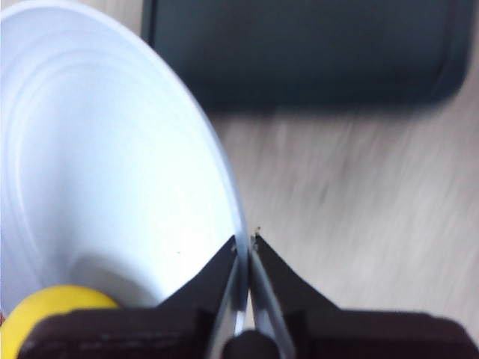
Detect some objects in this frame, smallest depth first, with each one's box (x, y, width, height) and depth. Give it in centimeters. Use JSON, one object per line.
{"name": "yellow object", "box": [0, 285, 118, 74], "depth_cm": 18.3}
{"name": "black tray", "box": [142, 0, 333, 108], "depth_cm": 27.7}

